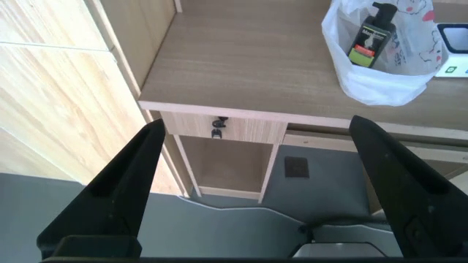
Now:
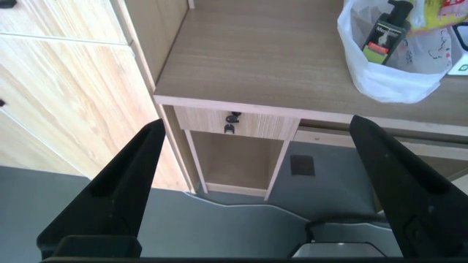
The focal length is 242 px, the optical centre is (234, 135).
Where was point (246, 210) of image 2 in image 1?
[240, 213]
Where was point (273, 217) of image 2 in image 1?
[267, 220]
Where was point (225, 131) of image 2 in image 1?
[213, 136]
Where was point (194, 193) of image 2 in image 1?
[187, 197]
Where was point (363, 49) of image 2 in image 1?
[349, 52]
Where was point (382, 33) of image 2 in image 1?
[367, 36]
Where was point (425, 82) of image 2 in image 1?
[410, 84]
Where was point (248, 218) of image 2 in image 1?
[242, 222]
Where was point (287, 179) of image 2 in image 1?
[280, 181]
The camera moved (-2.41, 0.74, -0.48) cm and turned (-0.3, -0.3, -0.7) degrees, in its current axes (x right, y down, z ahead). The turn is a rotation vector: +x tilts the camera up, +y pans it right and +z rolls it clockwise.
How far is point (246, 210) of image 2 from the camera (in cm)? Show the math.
Same point in image 1: (240, 213)
Lens distortion: small
Corrected for the turn = (240, 213) rotated by (0.3, 0.3, 0.7) degrees = (240, 212)
Shift in x = 240 − 246 = -6 px, too small to triangulate
Estimated depth ≈ 104.0 cm
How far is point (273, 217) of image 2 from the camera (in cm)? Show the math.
Same point in image 1: (267, 220)
Lens distortion: small
Corrected for the turn = (267, 220) rotated by (0.3, 0.3, 0.7) degrees = (267, 219)
Shift in x = 267 − 273 = -6 px, too small to triangulate
Estimated depth ≈ 102.6 cm
